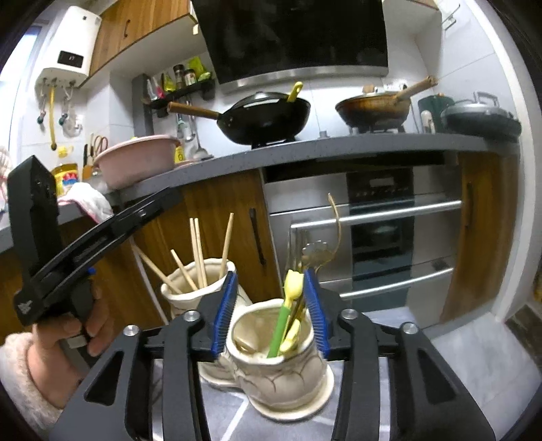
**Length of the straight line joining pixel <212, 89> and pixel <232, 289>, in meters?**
1.158 m

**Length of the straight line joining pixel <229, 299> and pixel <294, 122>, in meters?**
0.689 m

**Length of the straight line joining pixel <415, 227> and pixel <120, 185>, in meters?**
0.858 m

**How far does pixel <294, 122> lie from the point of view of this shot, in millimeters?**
660 mm

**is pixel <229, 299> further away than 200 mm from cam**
no

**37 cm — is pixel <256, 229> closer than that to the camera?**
no

